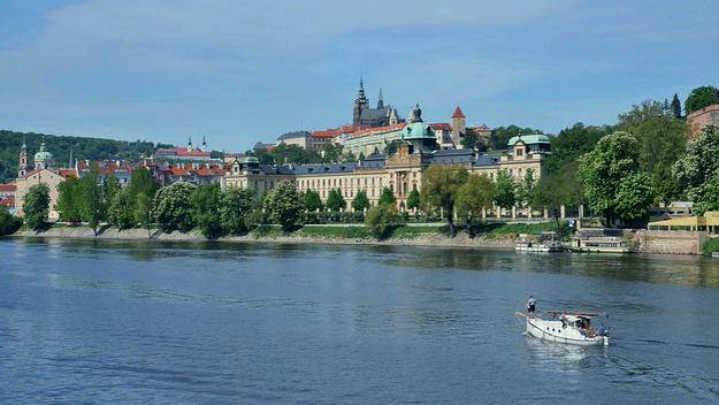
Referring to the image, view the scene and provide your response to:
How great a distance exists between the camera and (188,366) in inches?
1675

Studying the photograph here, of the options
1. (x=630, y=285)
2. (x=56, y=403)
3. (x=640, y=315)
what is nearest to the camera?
(x=56, y=403)

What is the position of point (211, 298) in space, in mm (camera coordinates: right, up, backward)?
(-10706, -6931, -65939)

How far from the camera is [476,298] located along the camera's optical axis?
6386cm

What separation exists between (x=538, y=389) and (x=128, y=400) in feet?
55.6

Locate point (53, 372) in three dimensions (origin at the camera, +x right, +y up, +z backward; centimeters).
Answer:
(-1401, -777, -4184)

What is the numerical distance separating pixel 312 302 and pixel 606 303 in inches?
784

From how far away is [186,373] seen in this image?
41.2 m

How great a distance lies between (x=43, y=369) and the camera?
42.3m

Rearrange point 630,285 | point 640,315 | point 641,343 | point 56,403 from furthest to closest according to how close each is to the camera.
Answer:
point 630,285 > point 640,315 > point 641,343 > point 56,403

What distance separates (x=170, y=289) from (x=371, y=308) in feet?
64.7

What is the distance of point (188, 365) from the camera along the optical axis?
42.8 meters

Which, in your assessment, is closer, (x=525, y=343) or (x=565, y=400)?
(x=565, y=400)

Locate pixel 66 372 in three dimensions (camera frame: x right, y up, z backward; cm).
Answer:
(-1341, -776, -4178)

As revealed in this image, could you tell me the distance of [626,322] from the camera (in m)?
53.0

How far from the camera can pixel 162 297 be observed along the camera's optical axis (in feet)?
219

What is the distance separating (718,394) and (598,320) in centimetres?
1610

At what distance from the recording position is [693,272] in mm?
79338

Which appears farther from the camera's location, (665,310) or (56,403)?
(665,310)

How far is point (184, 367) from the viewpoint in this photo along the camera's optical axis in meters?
42.3

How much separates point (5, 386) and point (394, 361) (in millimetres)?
17456

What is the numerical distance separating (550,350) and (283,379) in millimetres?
14601

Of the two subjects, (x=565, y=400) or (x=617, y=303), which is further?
(x=617, y=303)
